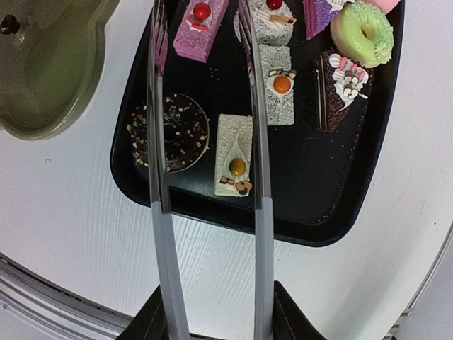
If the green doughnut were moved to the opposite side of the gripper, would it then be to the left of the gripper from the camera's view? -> yes
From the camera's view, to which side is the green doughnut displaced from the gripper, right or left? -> right
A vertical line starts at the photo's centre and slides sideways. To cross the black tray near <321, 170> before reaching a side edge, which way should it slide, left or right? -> right
